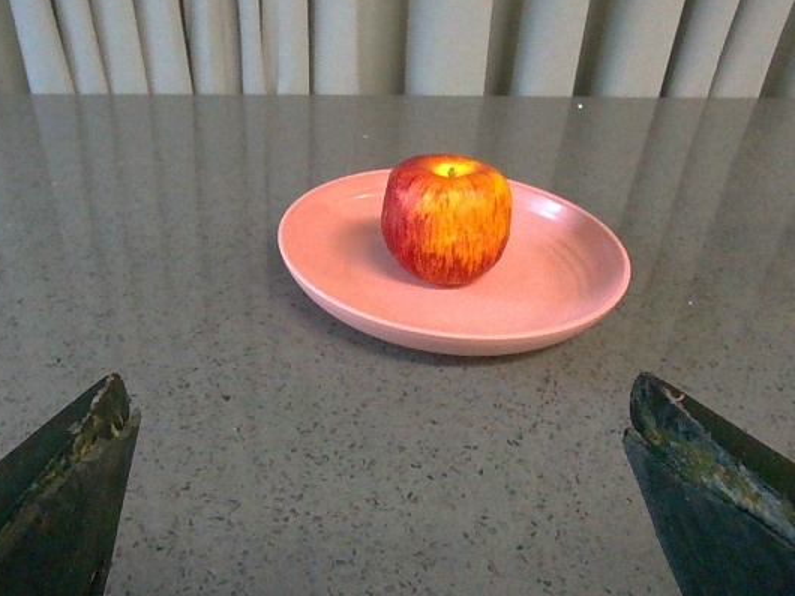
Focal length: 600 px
The lateral shift required before the jaws line up with the apple is 5.9 cm to the right.
Relative to the gripper, the plate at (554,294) is on the right.
The approach depth from the fingertips to the plate is about 19.6 cm.
Counting only the direction the gripper points, the apple is ahead of the jaw tips by 19.4 cm.
